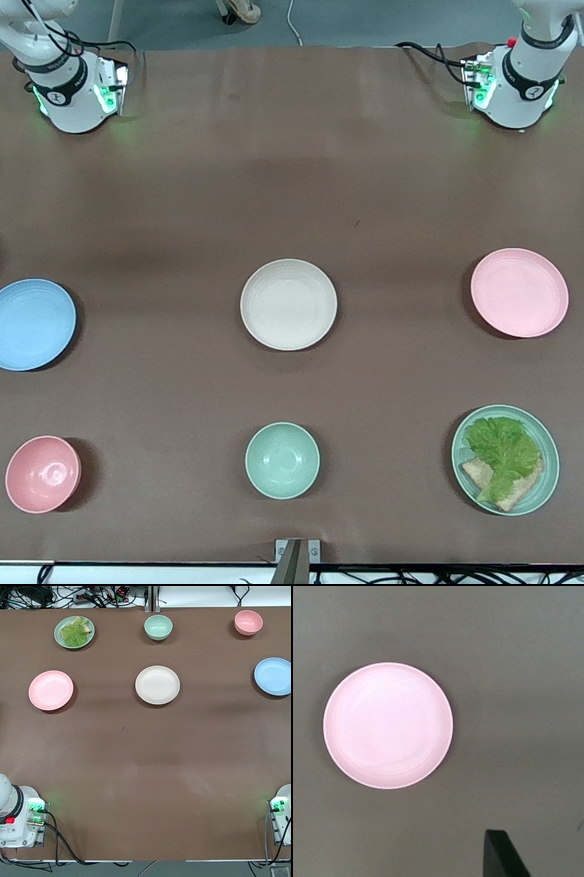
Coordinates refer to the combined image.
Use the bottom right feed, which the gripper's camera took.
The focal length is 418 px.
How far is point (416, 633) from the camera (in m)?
0.650
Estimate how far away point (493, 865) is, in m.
0.137
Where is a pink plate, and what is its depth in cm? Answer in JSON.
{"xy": [387, 725], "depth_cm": 65.9}
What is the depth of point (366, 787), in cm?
67.3
